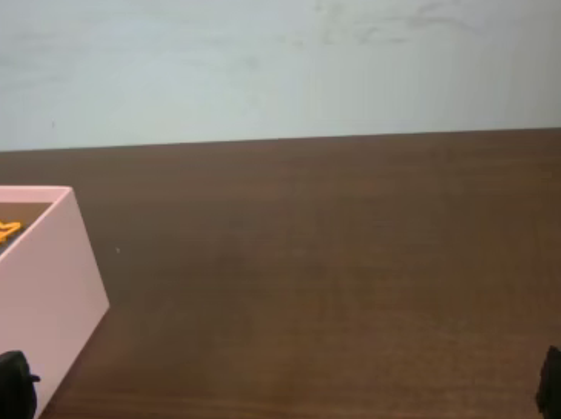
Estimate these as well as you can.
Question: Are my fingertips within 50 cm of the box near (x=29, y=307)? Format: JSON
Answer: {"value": true}

